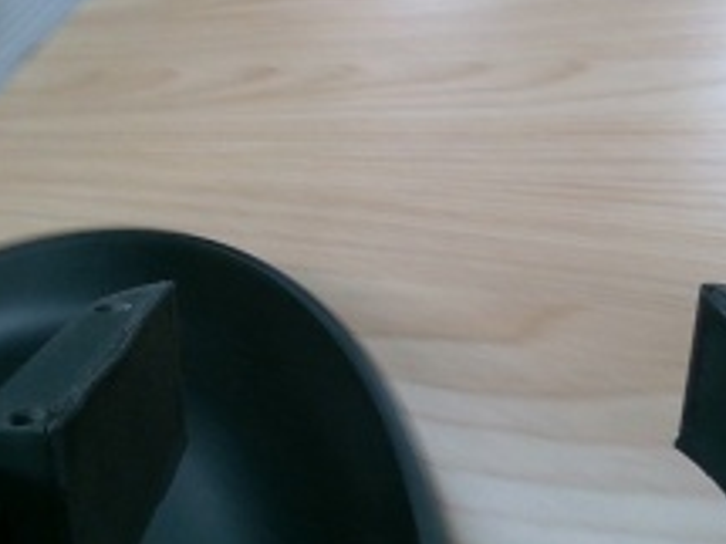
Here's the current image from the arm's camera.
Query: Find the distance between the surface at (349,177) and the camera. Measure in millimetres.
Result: Roughly 234 mm
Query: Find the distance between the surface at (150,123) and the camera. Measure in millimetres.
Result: Roughly 290 mm
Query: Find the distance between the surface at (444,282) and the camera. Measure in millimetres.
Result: Roughly 196 mm
